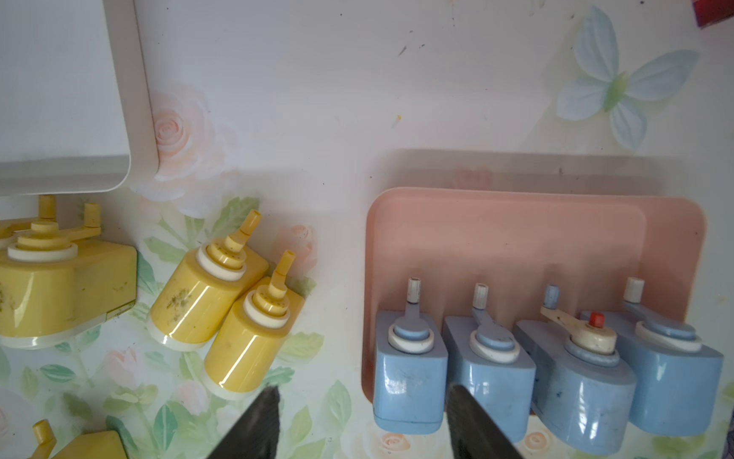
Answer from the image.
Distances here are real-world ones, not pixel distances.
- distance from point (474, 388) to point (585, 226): 7.0 inches
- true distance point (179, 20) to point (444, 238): 11.6 inches
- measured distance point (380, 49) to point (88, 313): 12.6 inches
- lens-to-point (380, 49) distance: 9.8 inches
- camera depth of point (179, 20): 9.7 inches
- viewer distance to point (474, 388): 8.1 inches
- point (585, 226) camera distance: 10.5 inches
